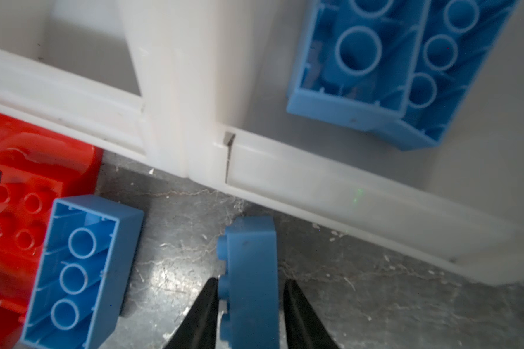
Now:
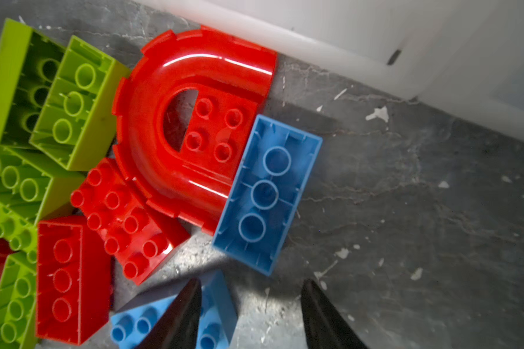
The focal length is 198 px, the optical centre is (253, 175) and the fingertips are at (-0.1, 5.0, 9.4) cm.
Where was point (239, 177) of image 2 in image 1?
[42, 263]
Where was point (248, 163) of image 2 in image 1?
[54, 248]
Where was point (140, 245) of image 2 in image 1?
out of view
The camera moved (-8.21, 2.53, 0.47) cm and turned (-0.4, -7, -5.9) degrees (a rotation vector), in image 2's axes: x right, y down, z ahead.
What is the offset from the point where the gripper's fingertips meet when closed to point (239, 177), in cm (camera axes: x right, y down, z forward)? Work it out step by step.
In image 1: (42, 263)
Lens distortion: small
Without the rotation = (42, 263) rotated by (0.4, 7, 5.9) degrees = (82, 233)
Parallax in x = 82 - 239 = -157 px
Pixels from centre = 82 - 253 = -171 px
Depth = (focal length * move right - pixels from centre * move ahead) / parallax = (198 * (-8.21) - (-171) * 0.47) / (-157) = (-1625.58 - (-80.37)) / (-157) = -1545.21 / (-157) = 9.8 cm
Right of the camera = (x - centre x) * depth / focal length = (239 - 253) * 9.8 / 198 = -0.7 cm
Down from the camera = (y - centre y) * depth / focal length = (177 - 175) * 9.8 / 198 = 0.1 cm
From the fingertips = (right, down, depth) - fingertips = (-0.7, 0.1, 9.8) - (-0.1, 5.0, 9.4) = (-0.6, -4.9, 0.4) cm
Between the fingers? no
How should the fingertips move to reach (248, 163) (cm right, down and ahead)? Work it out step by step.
In image 1: (54, 248)
Lens distortion: small
Without the rotation = (54, 248) rotated by (0.4, 7, 5.9) degrees = (92, 221)
Parallax in x = 92 - 248 = -156 px
Pixels from centre = 92 - 253 = -161 px
Depth = (focal length * move right - pixels from centre * move ahead) / parallax = (198 * (-8.21) - (-161) * 0.47) / (-156) = (-1625.58 - (-75.67)) / (-156) = -1549.91 / (-156) = 9.9 cm
Right of the camera = (x - centre x) * depth / focal length = (248 - 253) * 9.9 / 198 = -0.2 cm
Down from the camera = (y - centre y) * depth / focal length = (163 - 175) * 9.9 / 198 = -0.6 cm
From the fingertips = (right, down, depth) - fingertips = (-0.2, -0.6, 9.9) - (-0.1, 5.0, 9.4) = (-0.1, -5.6, 0.5) cm
Between the fingers? no
